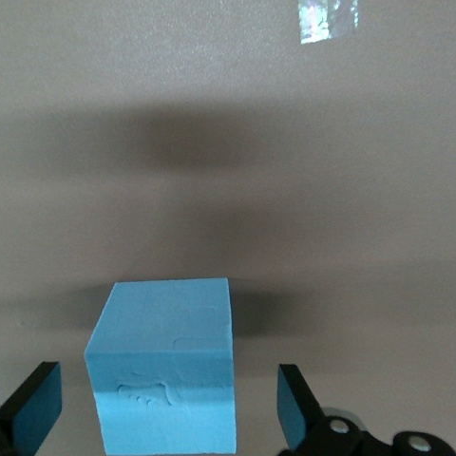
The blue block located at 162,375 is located 0.025 meters from the end effector's fingertips.
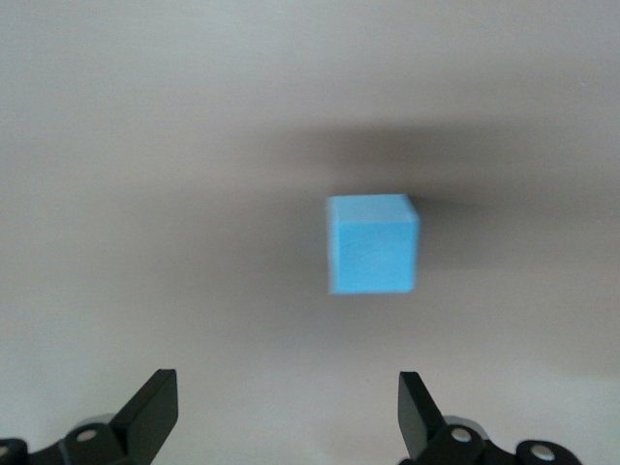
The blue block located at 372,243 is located 0.106 meters from the end effector's fingertips.
